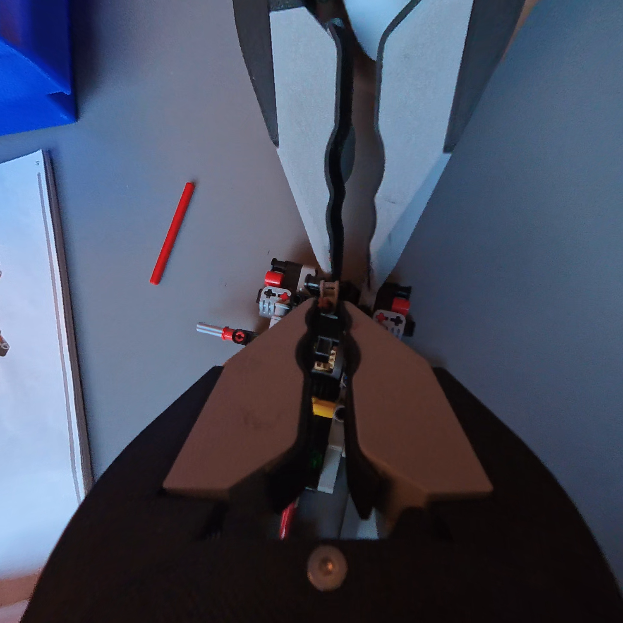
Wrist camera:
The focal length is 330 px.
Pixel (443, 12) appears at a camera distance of 4.1 inches.
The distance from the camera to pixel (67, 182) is 8.8 inches.
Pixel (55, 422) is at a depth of 7.6 inches.
